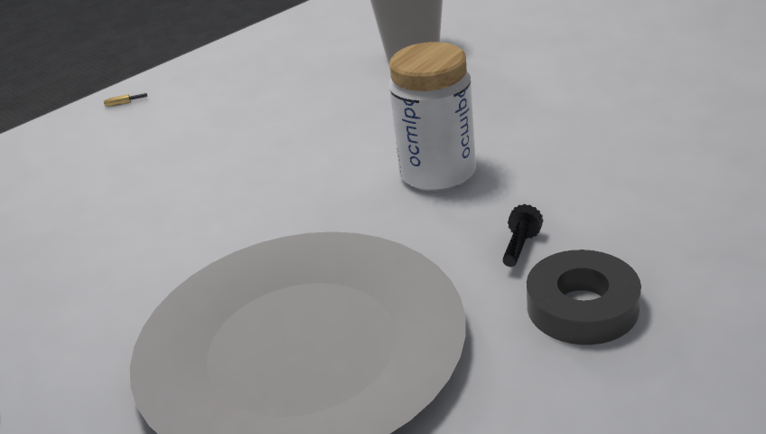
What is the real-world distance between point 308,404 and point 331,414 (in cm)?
1.9

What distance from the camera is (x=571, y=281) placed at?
21.89 inches

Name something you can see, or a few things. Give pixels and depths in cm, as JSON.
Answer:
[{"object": "plate", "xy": [300, 340], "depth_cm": 54.7}, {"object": "plug", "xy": [122, 99], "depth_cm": 87.2}]

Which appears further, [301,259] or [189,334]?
[301,259]

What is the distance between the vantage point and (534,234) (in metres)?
0.61

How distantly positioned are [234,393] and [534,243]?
0.774 ft

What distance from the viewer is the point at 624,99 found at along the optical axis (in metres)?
0.77

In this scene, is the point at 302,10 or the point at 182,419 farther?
the point at 302,10

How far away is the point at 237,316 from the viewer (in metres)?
0.57

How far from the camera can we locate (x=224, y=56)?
95.0cm

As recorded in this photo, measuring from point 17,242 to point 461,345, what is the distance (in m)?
0.39

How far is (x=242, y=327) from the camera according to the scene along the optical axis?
56.3cm

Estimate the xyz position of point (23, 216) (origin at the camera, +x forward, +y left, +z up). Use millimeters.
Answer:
(719, 304, 0)

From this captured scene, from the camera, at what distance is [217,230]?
26.31 inches

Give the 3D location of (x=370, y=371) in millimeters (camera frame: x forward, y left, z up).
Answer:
(517, 7, -94)

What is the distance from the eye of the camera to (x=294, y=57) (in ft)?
3.04

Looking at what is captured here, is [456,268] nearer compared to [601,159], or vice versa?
[456,268]

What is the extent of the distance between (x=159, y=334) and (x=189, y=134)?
11.80 inches
